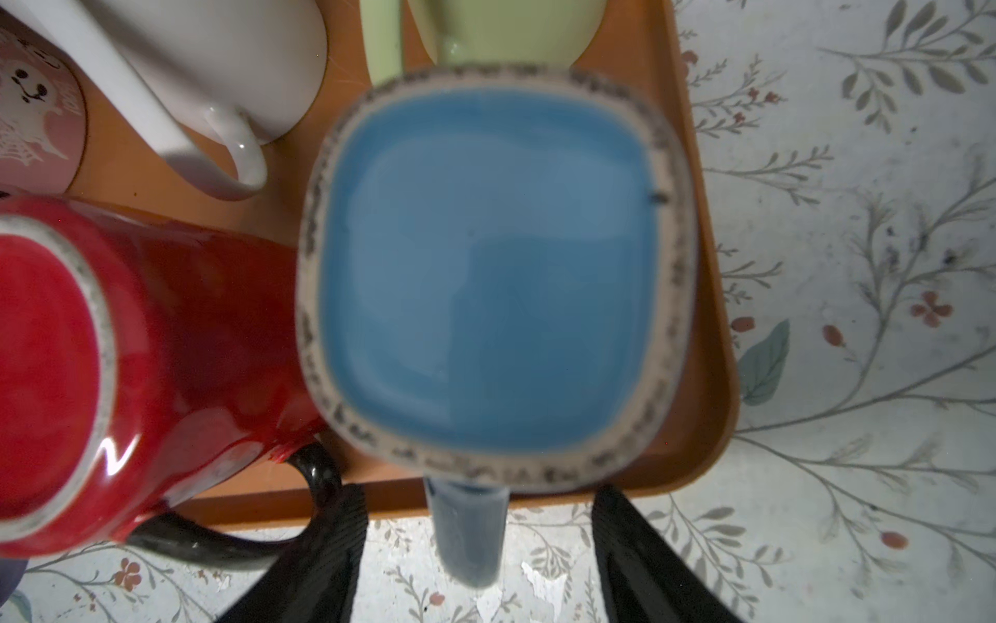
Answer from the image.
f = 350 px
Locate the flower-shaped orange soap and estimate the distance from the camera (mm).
I can't tell, because I don't see any flower-shaped orange soap.
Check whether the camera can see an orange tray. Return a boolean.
true
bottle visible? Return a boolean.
false
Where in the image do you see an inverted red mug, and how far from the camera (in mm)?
x=161, y=323, 79 mm
